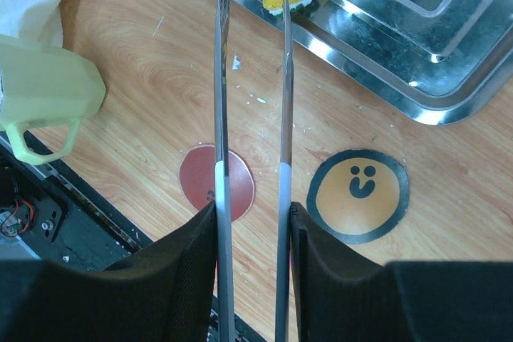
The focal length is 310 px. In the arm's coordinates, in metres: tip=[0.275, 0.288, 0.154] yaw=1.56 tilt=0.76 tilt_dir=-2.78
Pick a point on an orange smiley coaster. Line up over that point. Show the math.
Orange smiley coaster: at (359, 194)
Spot straight below the gripper: (313, 166)
Offset right in the image ≈ 0.041 m
Offset up in the image ≈ -0.022 m
Image right, in the arm's axes = (cos(yaw), sin(yaw)) = (cos(1.56), sin(1.56)) = (0.011, 1.000)
Image up, in the arm's axes = (-sin(yaw), cos(yaw)) = (-1.000, 0.011)
Move = offset right × image right + offset up × image up = 0.041 × (0.011, 1.000) + (-0.022) × (-1.000, 0.011) = (0.022, 0.041) m
Target = tip + move = (0.275, 0.288) + (0.022, 0.041) = (0.297, 0.329) m
Length of the move = √(0.022² + 0.041²) = 0.047 m
Lined up already (within 0.02 m)? 0.047 ≥ 0.02, so no
